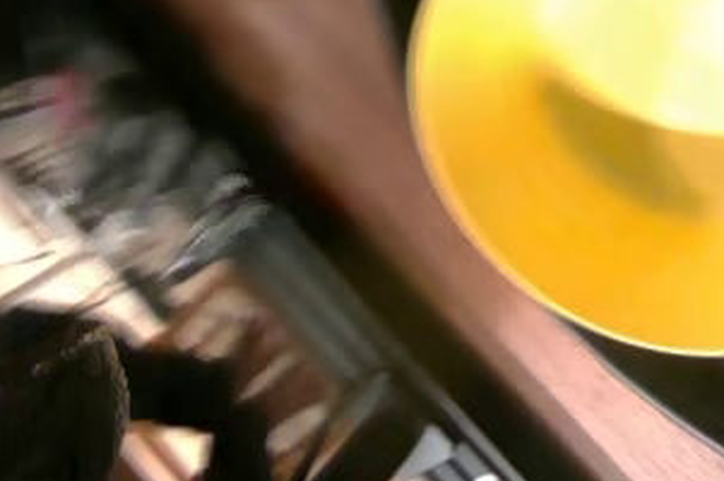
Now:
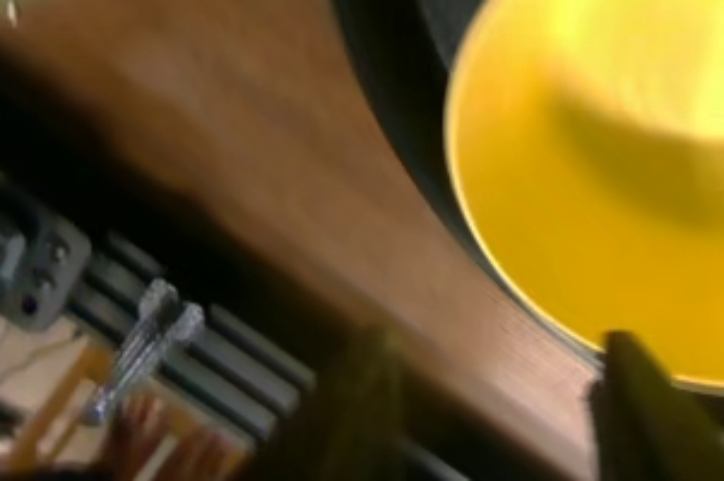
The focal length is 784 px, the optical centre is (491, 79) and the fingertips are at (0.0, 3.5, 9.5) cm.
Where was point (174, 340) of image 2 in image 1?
[241, 225]
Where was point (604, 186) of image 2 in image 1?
[576, 154]
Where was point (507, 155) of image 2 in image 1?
[487, 107]
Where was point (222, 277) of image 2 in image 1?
[283, 183]
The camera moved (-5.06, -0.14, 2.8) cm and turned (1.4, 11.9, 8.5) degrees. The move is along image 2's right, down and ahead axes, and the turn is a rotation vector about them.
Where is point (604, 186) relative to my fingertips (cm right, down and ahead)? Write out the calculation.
Same point in image 1: (576, 154)
Lens distortion: small
Corrected for the turn = (576, 154) rotated by (-1.4, -11.9, -8.5) degrees = (425, 172)
Shift in x = 425 - 604 = -179 px
Pixels from centre = 425 - 491 = -66 px
Depth = (focal length * move right - pixels from centre * move ahead) / shift = (784 * (-5.06) - (-66) * 2.8) / (-179) = (-3967.04 - (-184.8)) / (-179) = -3782.24 / (-179) = 21.1 cm
Right of the camera = (x - centre x) * depth / focal length = (604 - 491) * 21.1 / 784 = 3.0 cm
Down from the camera = (y - centre y) * depth / focal length = (186 - 79) * 21.1 / 784 = 2.9 cm
From the fingertips = (right, down, depth) - fingertips = (3.0, 2.9, 21.1) - (0.0, 3.5, 9.5) = (3.0, -0.6, 11.6) cm
Between the fingers? no
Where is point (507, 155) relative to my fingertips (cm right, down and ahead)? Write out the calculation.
Same point in image 1: (487, 107)
Lens distortion: small
Corrected for the turn = (487, 107) rotated by (-1.4, -11.9, -8.5) degrees = (328, 140)
Shift in x = 328 - 507 = -179 px
Pixels from centre = 328 - 491 = -163 px
Depth = (focal length * move right - pixels from centre * move ahead) / shift = (784 * (-5.06) - (-163) * 2.8) / (-179) = (-3967.04 - (-456.4)) / (-179) = -3510.64 / (-179) = 19.6 cm
Right of the camera = (x - centre x) * depth / focal length = (507 - 491) * 19.6 / 784 = 0.4 cm
Down from the camera = (y - centre y) * depth / focal length = (155 - 79) * 19.6 / 784 = 1.9 cm
From the fingertips = (right, down, depth) - fingertips = (0.4, 1.9, 19.6) - (0.0, 3.5, 9.5) = (0.4, -1.6, 10.1) cm
Between the fingers? no
